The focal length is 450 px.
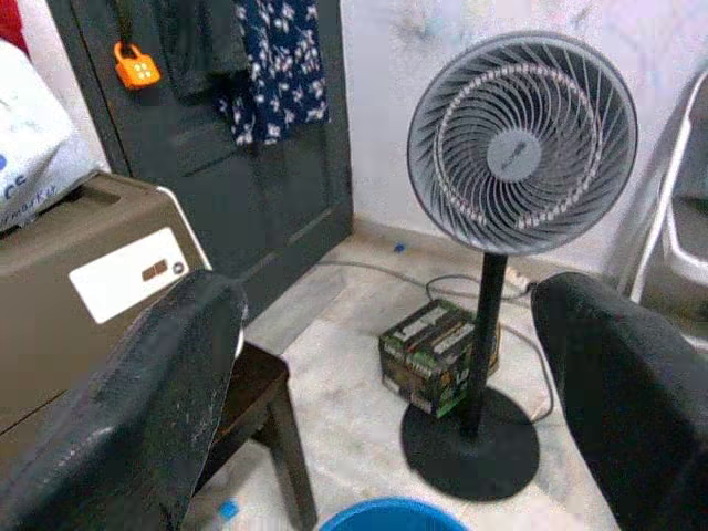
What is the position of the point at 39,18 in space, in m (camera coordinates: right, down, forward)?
(-0.490, -0.378, 0.697)

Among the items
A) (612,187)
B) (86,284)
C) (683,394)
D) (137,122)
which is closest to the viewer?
(683,394)

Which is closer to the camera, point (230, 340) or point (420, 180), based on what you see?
point (230, 340)

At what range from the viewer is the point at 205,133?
102.7 cm

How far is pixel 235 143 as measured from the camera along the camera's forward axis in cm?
111.1

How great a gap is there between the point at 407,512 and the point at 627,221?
0.99 metres

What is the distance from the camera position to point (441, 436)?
0.96 m

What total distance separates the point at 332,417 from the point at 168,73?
81.8 cm

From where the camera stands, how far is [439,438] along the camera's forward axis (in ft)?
3.14

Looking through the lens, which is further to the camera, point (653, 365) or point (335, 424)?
point (335, 424)

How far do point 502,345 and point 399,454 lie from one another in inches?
16.31

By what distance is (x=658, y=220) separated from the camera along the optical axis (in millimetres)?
981

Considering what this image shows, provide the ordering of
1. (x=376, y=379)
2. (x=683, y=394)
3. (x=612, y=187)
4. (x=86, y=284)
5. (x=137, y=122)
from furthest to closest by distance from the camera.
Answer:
(x=376, y=379) > (x=137, y=122) > (x=612, y=187) > (x=86, y=284) > (x=683, y=394)

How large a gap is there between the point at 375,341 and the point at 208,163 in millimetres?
620

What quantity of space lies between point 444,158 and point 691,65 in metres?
0.81

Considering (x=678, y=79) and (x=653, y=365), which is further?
(x=678, y=79)

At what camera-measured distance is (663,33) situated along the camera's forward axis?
3.260 feet

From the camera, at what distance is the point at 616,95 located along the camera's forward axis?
49.5cm

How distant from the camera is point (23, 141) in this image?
0.42 meters

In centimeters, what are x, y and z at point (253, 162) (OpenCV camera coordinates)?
(-26.6, -26.1, 118.0)

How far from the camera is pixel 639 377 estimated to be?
6.5 cm

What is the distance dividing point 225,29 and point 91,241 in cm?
66.6

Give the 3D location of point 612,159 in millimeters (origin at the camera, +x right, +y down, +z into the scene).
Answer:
(300, -119, 522)
